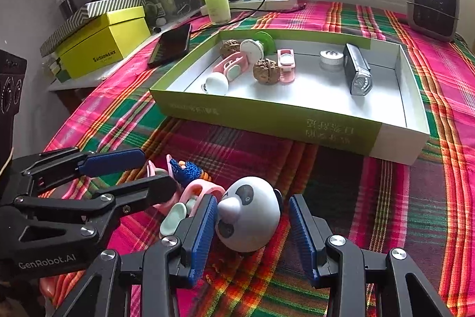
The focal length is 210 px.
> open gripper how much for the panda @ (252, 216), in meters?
0.034
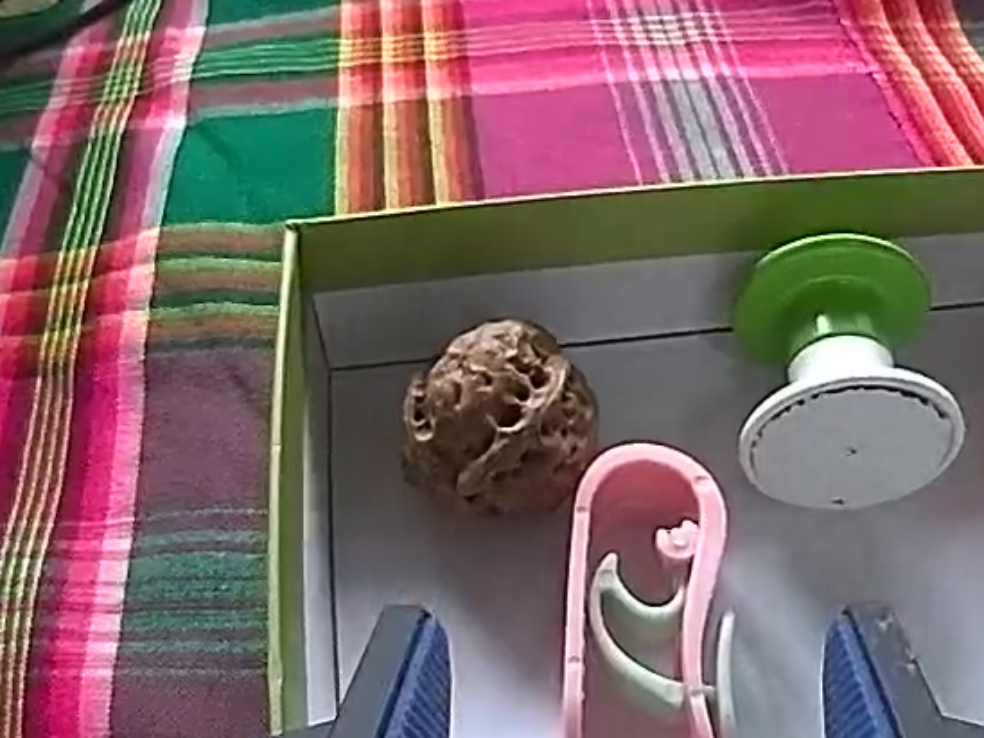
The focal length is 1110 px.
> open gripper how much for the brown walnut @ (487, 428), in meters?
0.029
